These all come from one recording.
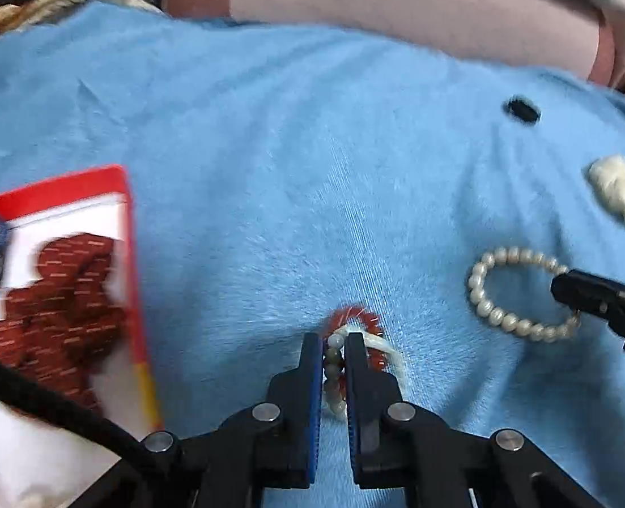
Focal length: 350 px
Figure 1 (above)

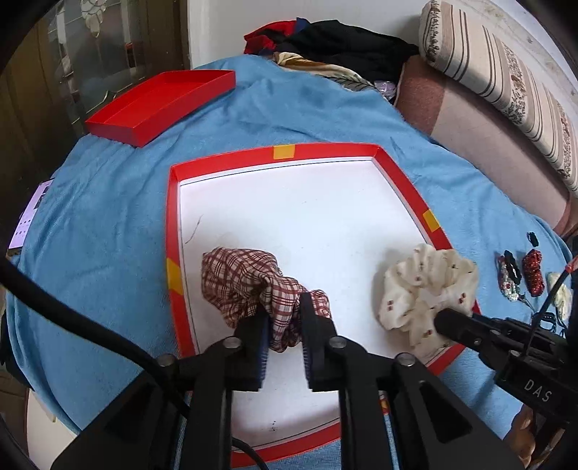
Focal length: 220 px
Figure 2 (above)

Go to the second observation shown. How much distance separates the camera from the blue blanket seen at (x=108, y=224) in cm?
18.3 cm.
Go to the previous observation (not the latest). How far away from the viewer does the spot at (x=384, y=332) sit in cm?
Looks like 17.1 cm.
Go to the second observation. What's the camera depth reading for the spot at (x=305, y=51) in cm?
That's 44.4 cm.
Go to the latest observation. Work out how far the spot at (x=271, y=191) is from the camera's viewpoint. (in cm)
22.5 cm from the camera.
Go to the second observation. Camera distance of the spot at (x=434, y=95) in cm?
35.7 cm.
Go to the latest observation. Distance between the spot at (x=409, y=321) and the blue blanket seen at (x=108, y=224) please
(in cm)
About 30.1 cm, straight-line.
